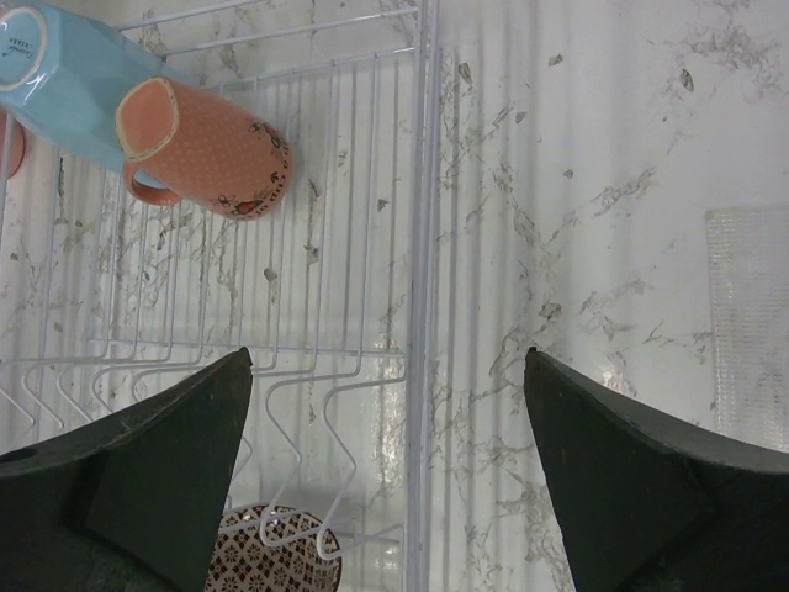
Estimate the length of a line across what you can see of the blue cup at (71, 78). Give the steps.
Physical size ≈ 7.3 cm
Endpoints: (36, 134), (106, 25)
Size in pixels = √((106 - 36)² + (134 - 25)²) = 130 px
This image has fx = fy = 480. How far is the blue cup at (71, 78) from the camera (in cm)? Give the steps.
Distance from the camera = focal length × physical size / size in pixels = 480 × 7.3 / 130 = 27.0 cm
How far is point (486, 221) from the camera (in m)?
0.300
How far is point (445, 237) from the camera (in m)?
0.307
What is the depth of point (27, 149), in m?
0.429
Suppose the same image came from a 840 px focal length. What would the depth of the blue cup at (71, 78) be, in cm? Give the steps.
Distance from the camera = focal length × physical size / size in pixels = 840 × 7.3 / 130 = 47.2 cm
